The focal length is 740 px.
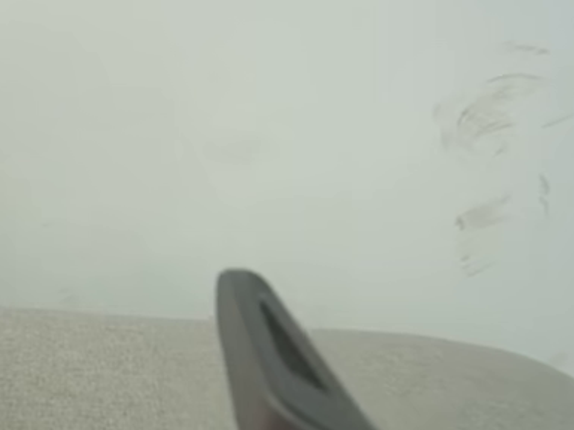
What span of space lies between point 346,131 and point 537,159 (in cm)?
16.8

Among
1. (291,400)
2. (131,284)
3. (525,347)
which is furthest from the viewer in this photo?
(525,347)

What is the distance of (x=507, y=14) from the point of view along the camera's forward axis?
0.653 metres

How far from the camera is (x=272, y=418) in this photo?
8.5 centimetres

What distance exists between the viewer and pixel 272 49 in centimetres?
61.1

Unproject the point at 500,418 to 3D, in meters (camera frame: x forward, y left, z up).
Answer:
(0.439, -0.111, -0.111)

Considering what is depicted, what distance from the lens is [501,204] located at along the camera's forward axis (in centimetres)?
71.3

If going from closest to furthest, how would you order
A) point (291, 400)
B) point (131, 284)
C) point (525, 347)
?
point (291, 400)
point (131, 284)
point (525, 347)

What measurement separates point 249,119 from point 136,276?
0.168m

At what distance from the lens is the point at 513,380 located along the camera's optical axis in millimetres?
495

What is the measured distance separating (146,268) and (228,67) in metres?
0.188

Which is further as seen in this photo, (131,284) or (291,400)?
(131,284)

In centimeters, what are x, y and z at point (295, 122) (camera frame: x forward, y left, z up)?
(63.8, -0.5, 7.7)

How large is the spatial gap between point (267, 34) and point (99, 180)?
0.179m

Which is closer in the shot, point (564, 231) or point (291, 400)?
point (291, 400)

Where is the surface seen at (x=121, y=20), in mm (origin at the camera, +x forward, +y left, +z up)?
(570, 128, 155)

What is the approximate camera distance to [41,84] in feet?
1.867

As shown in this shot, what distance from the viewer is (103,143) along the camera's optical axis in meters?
0.600

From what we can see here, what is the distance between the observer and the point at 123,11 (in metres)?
0.569

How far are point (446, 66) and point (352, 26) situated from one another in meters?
0.086

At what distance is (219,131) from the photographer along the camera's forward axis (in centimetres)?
62.3

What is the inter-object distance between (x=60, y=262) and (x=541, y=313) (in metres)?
0.449
